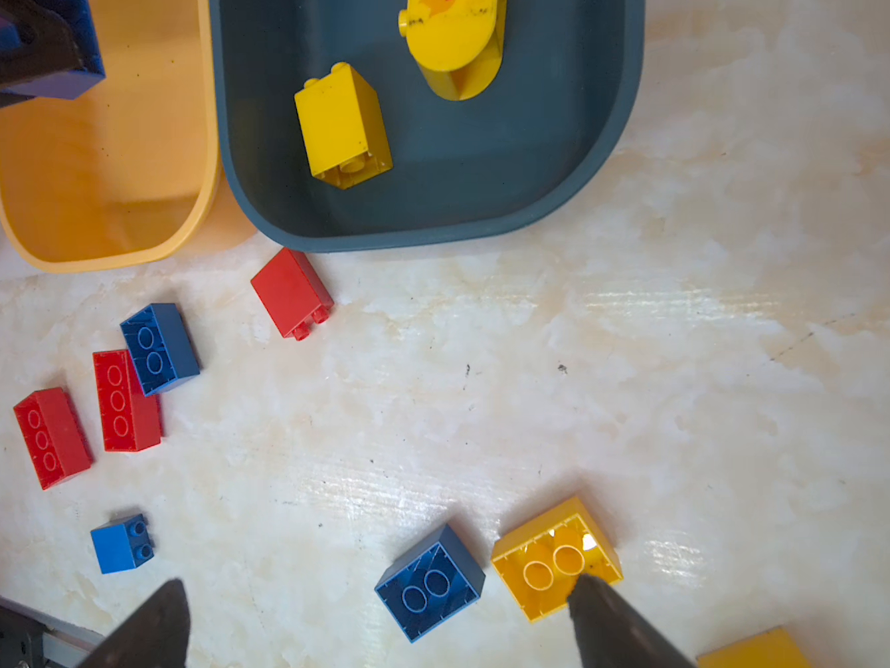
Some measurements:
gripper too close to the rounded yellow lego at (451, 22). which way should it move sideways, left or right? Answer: left
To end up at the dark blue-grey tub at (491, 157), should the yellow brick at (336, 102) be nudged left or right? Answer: right
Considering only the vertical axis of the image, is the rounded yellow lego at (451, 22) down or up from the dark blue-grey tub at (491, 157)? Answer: up
